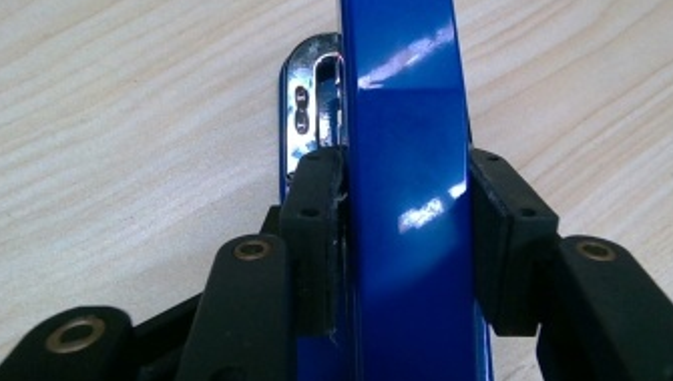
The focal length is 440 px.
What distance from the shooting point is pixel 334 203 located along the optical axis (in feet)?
0.276

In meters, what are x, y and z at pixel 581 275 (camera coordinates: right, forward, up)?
(0.038, 0.064, -0.013)

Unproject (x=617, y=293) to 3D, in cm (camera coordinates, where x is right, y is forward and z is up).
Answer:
(4.1, 6.0, -1.5)

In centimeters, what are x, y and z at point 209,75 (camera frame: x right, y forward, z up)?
(-4.2, 14.8, 3.8)

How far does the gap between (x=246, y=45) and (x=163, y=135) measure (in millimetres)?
41

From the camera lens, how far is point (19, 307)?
4.93 inches

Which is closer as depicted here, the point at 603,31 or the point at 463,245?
the point at 463,245

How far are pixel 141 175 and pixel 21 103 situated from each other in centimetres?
4.6

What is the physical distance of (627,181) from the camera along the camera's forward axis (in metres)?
0.140

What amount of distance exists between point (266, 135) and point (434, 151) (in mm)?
68

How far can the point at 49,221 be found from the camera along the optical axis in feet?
0.435

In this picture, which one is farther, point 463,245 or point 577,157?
point 577,157

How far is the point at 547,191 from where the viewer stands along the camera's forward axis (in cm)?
13.8

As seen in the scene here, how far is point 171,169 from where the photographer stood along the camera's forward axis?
0.138 metres

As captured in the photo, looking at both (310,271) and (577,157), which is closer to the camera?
(310,271)

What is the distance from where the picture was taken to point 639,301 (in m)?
0.058

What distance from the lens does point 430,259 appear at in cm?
8.7

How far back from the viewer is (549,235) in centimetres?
7.4

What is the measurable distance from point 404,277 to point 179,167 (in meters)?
0.084

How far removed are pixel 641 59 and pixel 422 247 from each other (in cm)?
13.3
